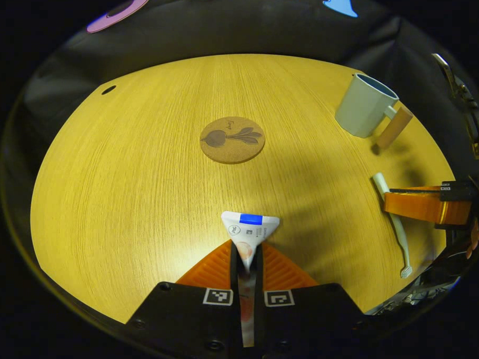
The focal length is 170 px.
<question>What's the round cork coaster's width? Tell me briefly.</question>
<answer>About 8.3 centimetres, judging by the image.</answer>
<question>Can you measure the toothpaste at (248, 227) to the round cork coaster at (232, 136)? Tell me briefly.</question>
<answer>Best guess: 13.2 centimetres.</answer>
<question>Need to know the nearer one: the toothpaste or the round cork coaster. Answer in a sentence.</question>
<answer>The toothpaste is nearer the lens.</answer>
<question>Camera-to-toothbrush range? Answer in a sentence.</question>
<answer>The camera is 17.2 centimetres from the toothbrush.</answer>
